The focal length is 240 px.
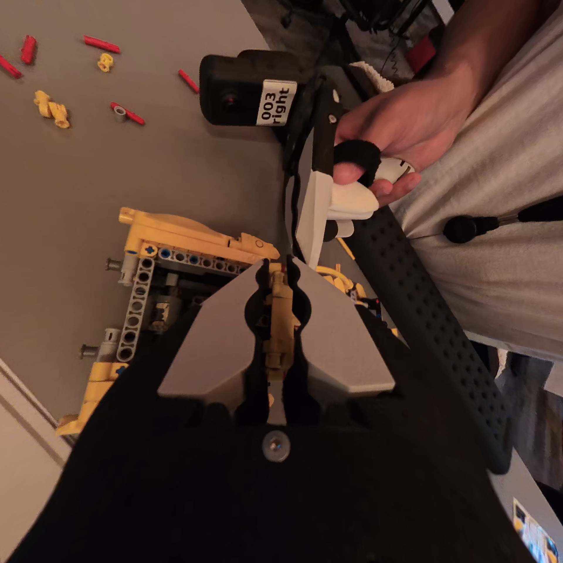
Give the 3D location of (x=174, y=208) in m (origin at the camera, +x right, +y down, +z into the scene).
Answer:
(-0.087, -0.060, 0.194)

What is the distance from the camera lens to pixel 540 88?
19.8 centimetres

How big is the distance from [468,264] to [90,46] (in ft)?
1.399

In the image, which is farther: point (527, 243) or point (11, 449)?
point (527, 243)

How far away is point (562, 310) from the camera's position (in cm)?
23.3

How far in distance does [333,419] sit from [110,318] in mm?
156

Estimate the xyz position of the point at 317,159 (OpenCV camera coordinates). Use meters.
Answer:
(0.023, -0.079, 0.153)

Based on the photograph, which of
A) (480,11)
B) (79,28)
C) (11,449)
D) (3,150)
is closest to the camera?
(11,449)

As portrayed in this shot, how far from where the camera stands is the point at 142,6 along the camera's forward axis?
23.2 cm

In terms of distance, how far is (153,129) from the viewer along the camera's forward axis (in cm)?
20.3

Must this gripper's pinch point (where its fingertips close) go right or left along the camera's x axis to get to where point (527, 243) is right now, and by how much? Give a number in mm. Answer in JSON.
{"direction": "right", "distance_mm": 246}

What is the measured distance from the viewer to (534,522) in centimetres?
32.8

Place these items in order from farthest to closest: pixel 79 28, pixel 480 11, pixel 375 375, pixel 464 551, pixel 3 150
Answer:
pixel 480 11
pixel 79 28
pixel 3 150
pixel 375 375
pixel 464 551

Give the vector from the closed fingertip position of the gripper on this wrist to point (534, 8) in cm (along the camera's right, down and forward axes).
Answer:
(22.7, -23.0, 5.9)

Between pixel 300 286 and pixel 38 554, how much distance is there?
0.307ft

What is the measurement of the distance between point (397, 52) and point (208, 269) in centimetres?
342.3

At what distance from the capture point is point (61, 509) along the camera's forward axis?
0.044m

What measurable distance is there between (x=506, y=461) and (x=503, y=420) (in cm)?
4.7

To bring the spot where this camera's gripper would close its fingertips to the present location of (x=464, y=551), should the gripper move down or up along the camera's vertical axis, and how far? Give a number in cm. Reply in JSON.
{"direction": "down", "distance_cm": 5.7}

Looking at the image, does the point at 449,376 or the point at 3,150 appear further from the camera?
the point at 449,376

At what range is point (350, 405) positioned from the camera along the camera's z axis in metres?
0.062

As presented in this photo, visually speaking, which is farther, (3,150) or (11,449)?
(3,150)

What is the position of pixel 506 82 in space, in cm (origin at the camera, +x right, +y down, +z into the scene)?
(20.2, -17.9, 21.3)

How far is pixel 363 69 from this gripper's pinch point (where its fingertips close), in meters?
0.533

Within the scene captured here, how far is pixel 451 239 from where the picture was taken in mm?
280

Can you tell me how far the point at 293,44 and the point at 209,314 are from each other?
2.240 metres

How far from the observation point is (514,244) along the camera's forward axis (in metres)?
0.243
